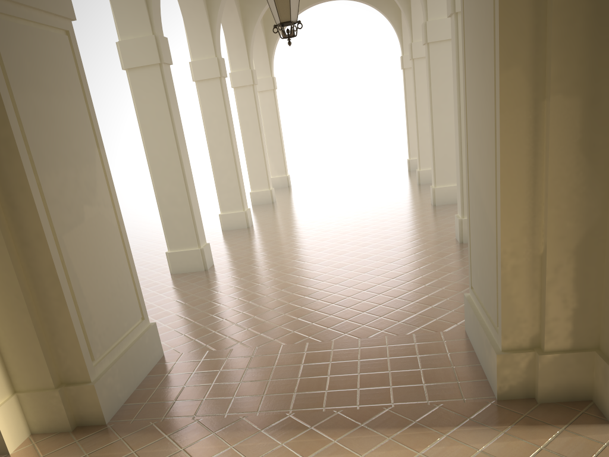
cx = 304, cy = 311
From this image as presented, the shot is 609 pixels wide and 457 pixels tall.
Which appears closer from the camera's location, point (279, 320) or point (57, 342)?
point (57, 342)

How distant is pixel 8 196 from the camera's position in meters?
4.20

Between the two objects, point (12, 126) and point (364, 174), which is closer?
point (12, 126)

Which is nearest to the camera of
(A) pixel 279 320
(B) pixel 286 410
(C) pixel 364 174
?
(B) pixel 286 410

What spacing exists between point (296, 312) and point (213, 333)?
113cm

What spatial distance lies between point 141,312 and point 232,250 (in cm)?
532

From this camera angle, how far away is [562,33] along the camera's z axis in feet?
10.8

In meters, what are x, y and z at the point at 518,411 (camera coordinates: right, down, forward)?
(1.70, 0.79, 4.14)

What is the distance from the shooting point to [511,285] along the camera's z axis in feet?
13.2

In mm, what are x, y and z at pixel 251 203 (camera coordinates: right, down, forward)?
(-1719, -3519, 17008)

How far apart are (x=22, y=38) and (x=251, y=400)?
360cm

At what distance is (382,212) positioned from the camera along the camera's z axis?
1281 cm

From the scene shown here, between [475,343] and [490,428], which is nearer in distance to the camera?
[490,428]

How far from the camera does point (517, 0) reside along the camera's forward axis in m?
3.35

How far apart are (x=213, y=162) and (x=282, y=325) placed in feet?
25.0

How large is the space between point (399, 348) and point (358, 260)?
3.66m

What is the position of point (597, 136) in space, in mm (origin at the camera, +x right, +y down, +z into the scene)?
(1965, -1174, 3493)

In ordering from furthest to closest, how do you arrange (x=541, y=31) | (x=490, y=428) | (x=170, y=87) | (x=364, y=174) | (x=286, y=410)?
(x=364, y=174) > (x=170, y=87) > (x=286, y=410) > (x=490, y=428) > (x=541, y=31)

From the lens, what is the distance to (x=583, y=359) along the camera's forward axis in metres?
4.03

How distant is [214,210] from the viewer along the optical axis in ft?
56.3

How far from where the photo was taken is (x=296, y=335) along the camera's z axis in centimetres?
622

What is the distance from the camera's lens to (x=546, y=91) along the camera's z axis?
3493 millimetres

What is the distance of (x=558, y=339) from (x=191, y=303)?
5.42 m
